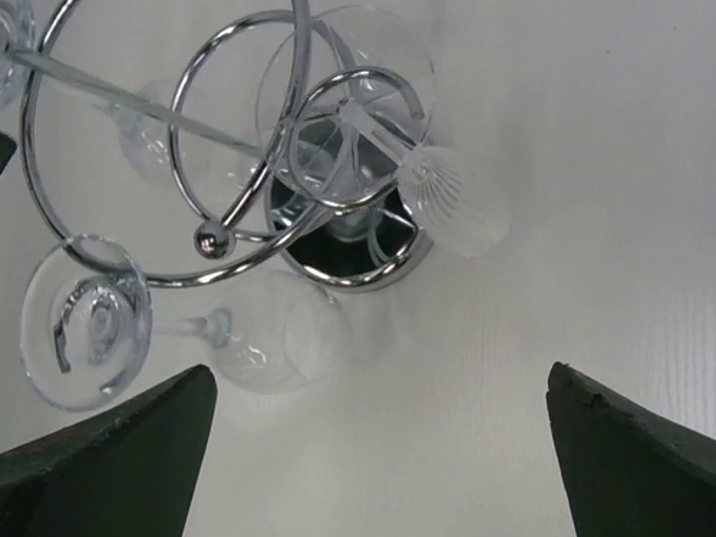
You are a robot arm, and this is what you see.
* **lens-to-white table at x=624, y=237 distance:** 14.7 inches
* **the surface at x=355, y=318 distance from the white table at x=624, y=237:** 8.1 inches
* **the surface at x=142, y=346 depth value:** 8.4 inches
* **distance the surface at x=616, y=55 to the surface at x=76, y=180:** 19.2 inches
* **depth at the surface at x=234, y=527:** 18.5 inches
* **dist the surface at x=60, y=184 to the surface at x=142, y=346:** 16.8 inches
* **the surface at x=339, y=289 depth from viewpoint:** 17.6 inches
